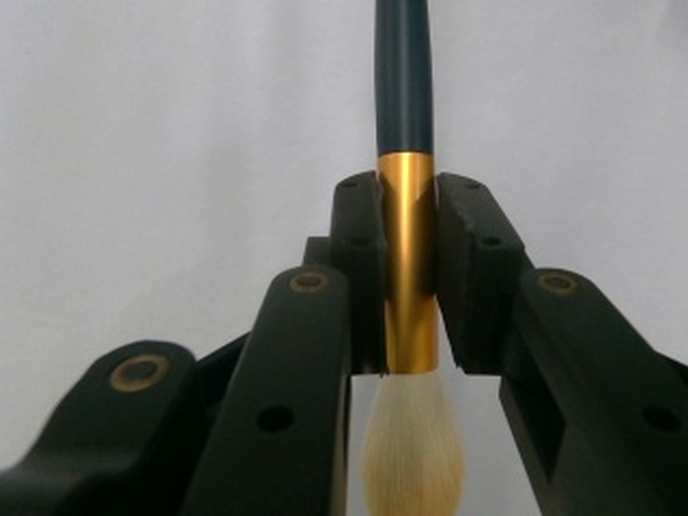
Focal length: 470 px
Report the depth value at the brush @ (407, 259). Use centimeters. 10.5 centimeters
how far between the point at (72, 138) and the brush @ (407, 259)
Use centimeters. 13.5 centimeters
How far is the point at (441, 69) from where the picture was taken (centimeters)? 17.8 centimeters
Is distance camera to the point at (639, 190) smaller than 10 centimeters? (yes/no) no
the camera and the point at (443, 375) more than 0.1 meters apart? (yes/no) yes
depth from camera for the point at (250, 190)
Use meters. 0.172 meters
